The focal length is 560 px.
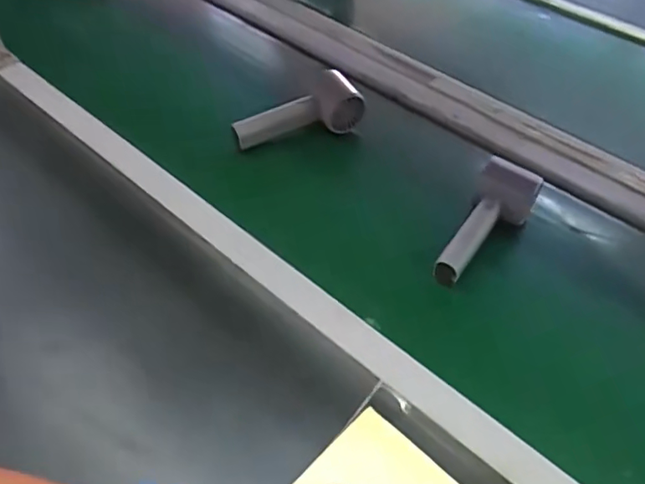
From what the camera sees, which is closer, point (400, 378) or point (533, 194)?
point (400, 378)

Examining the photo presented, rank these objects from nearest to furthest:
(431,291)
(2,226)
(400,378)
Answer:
(400,378)
(431,291)
(2,226)

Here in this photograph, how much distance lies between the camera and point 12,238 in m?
0.647

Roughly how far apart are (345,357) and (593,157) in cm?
40.3

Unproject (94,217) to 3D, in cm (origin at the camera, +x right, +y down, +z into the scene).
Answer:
(-24.4, -2.7, 61.5)

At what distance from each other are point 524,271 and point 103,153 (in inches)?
18.89

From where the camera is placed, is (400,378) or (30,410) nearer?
(400,378)

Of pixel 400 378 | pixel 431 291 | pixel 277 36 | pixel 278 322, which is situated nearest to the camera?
pixel 400 378

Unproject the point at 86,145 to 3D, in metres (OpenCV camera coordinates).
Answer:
(-0.268, -0.110, 0.653)

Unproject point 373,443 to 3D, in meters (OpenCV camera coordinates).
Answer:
(0.040, 0.158, 0.439)

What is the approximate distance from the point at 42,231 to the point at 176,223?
18.5cm

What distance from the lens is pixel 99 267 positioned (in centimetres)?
59.7

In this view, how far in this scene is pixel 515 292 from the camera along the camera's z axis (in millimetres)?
579

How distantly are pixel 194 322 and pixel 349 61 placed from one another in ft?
1.588

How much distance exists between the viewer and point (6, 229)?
2.142ft

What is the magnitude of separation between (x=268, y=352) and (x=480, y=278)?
0.226m

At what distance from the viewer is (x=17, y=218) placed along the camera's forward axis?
2.149ft

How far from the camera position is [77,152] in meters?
0.650

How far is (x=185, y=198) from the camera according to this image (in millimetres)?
593

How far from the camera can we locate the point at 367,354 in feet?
1.560

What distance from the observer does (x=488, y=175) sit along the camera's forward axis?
1.799 feet

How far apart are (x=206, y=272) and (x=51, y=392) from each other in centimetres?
19.2
